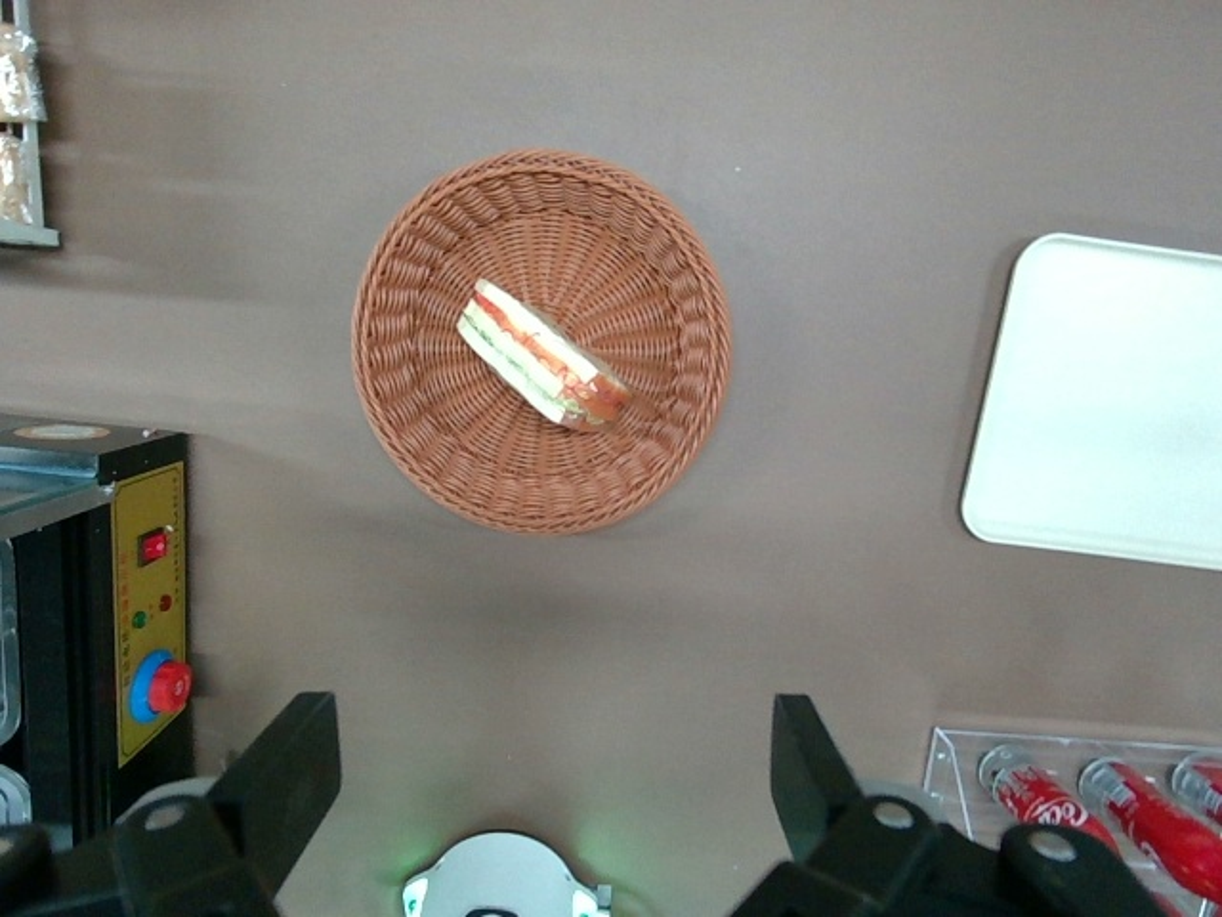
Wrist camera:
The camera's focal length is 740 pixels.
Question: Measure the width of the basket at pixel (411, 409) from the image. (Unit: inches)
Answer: Approx. 11.5 in.

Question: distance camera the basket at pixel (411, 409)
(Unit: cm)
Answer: Approx. 60.9 cm.

